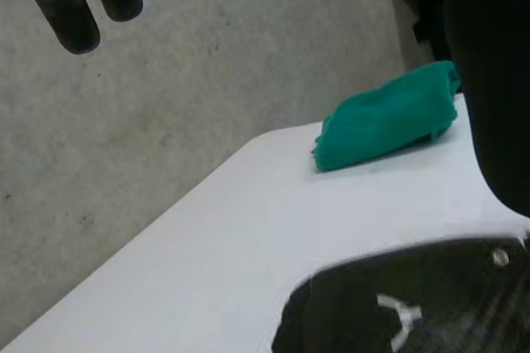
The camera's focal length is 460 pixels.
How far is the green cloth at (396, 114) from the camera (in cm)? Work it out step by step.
Actual span ≈ 20.7 cm
Endpoints: (316, 144), (454, 94)
Apparent span = √((454 - 316)² + (144 - 94)²) = 147 px
Depth = focal length · actual span / apparent span = 460 · 20.7 / 147 = 64.8 cm
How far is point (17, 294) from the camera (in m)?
0.629
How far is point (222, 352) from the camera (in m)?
0.411
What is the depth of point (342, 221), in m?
0.534
